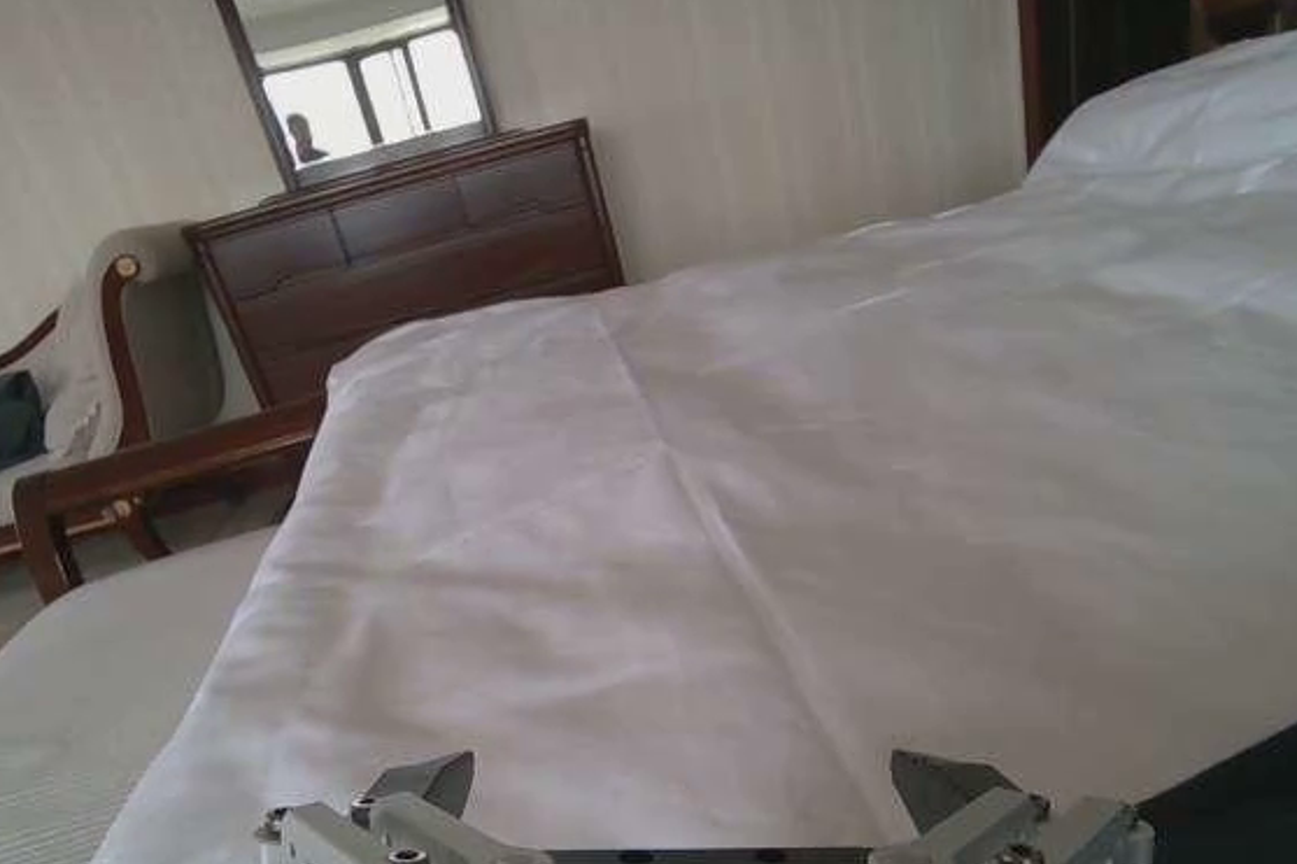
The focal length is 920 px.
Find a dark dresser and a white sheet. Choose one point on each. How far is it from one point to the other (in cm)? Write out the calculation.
Dark dresser: pixel (494, 220), depth ≈ 262.2 cm
White sheet: pixel (1000, 483), depth ≈ 44.4 cm
Difference across the image ≈ 110.2 cm
Depth difference = 262.2 - 44.4 = 217.8 cm
Distance = √(difference across the image² + depth difference²) = √(110.2² + 217.8²) = 244.1 cm
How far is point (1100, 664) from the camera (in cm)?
30.4
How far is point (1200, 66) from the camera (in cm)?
127.1
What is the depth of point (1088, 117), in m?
1.390
